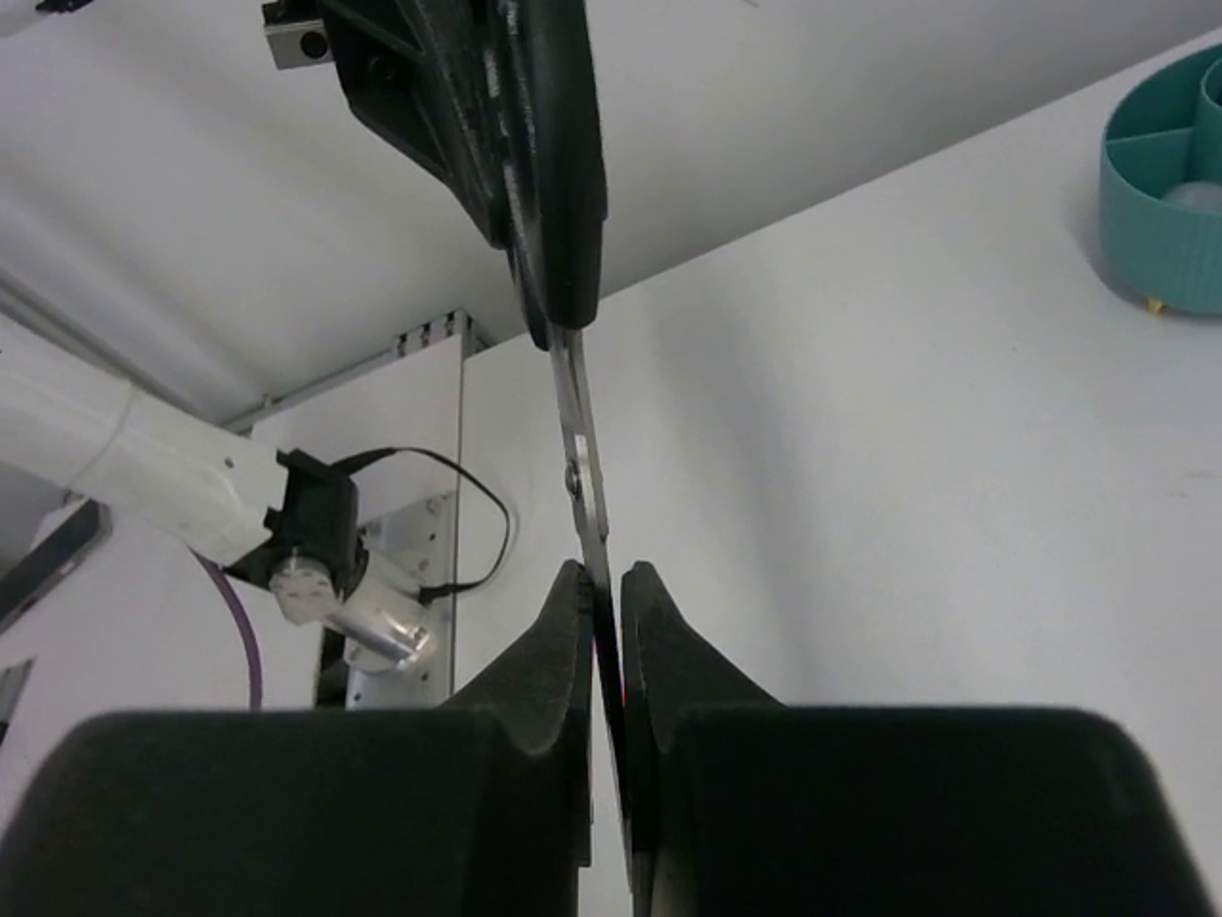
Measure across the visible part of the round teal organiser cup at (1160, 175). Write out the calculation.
True size ≈ 13.7 cm
Edges: (1160, 71), (1160, 308)
Size in the image = 308 - 71 = 237 px
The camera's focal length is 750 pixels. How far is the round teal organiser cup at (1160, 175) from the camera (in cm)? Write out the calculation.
Depth = focal length * true size / size in the image = 750 * 13.7 / 237 = 43.4 cm
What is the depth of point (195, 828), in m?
0.03
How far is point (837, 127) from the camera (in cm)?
68.2
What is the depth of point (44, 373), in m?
0.36
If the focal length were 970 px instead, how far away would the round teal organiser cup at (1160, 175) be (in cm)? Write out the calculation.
Depth = focal length * true size / size in the image = 970 * 13.7 / 237 = 56.1 cm
